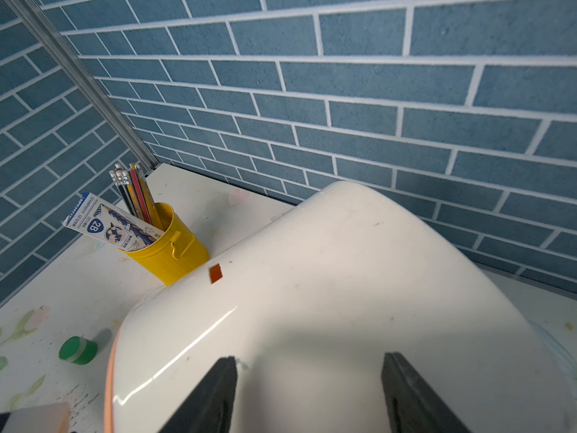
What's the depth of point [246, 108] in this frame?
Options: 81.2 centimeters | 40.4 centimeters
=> 40.4 centimeters
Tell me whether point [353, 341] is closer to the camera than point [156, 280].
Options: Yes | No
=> Yes
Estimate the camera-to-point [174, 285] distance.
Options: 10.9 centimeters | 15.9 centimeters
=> 15.9 centimeters
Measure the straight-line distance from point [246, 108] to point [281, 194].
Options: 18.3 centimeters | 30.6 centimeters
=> 18.3 centimeters
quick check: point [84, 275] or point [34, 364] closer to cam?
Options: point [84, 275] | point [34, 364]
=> point [34, 364]
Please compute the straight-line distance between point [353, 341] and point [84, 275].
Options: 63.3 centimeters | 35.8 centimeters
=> 63.3 centimeters
